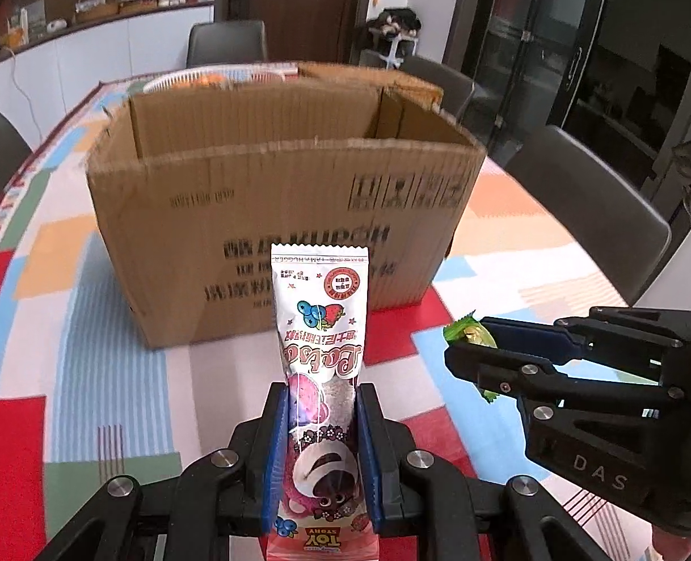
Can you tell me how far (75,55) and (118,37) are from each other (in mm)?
264

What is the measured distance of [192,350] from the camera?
0.781 feet

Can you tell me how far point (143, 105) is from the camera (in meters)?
0.22

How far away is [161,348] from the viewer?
0.23m

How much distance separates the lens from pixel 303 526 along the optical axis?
0.308 ft

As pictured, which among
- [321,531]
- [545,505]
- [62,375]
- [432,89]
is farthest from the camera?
[432,89]

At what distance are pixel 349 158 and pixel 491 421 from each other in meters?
0.21

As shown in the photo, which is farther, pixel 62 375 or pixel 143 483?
pixel 62 375

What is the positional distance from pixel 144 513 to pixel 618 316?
21.2cm

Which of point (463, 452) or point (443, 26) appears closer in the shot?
point (463, 452)

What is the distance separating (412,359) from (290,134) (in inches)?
8.69

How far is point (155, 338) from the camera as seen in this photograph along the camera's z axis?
0.22 metres

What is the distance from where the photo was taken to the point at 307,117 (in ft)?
0.94

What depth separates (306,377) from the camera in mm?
113

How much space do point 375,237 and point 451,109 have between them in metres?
0.69

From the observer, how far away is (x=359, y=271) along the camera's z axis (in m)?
0.13

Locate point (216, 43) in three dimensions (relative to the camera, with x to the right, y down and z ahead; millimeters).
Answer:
(-578, -1134, 1289)

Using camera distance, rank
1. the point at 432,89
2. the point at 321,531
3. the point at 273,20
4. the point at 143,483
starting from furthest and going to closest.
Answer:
the point at 273,20, the point at 432,89, the point at 143,483, the point at 321,531

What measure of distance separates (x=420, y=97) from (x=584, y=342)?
1.912 ft

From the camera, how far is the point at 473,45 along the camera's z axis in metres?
1.53

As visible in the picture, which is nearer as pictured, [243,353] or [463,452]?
[463,452]

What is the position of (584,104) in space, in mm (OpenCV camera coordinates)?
(1941, -1450, 2066)

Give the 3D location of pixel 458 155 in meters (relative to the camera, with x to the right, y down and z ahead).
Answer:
(0.068, -0.075, 0.192)
